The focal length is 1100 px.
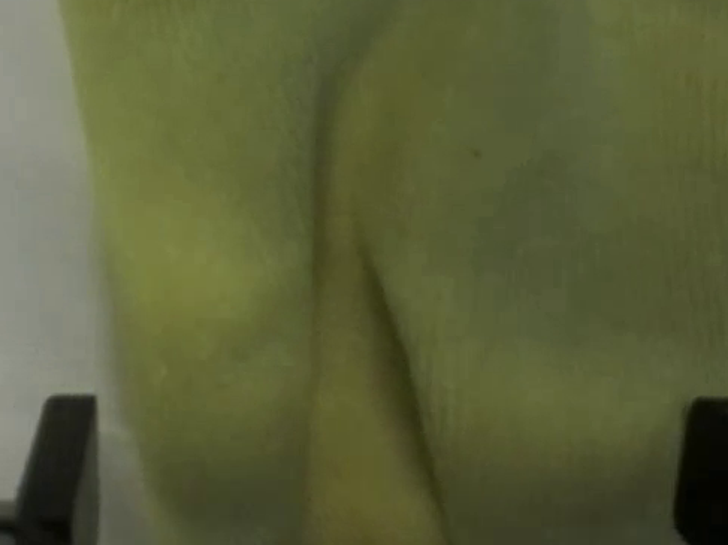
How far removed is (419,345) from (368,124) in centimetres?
3.6

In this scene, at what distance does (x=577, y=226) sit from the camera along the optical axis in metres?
0.180

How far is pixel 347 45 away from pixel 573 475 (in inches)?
3.00

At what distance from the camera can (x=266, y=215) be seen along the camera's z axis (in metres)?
0.170

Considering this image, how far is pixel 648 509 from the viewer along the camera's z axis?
18.2 cm

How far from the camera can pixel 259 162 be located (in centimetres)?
16.9

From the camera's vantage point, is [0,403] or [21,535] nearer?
[21,535]

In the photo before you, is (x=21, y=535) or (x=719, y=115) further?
(x=719, y=115)

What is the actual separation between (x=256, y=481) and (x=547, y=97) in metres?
0.076

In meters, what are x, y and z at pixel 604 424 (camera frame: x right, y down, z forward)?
(0.037, 0.024, 0.179)

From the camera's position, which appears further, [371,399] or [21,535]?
[371,399]

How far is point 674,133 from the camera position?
18.2 centimetres

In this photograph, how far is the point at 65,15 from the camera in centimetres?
16.7

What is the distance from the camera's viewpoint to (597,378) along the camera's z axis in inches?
7.08

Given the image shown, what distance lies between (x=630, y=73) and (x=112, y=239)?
3.37 inches

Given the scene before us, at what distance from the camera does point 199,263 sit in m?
0.168

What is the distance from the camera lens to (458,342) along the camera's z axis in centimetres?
17.5

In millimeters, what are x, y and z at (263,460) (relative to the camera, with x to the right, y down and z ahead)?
(-16, 30, 173)

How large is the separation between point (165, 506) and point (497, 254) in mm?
66

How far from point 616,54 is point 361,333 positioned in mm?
60

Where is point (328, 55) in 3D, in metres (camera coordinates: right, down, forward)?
(-0.006, -0.034, 0.173)
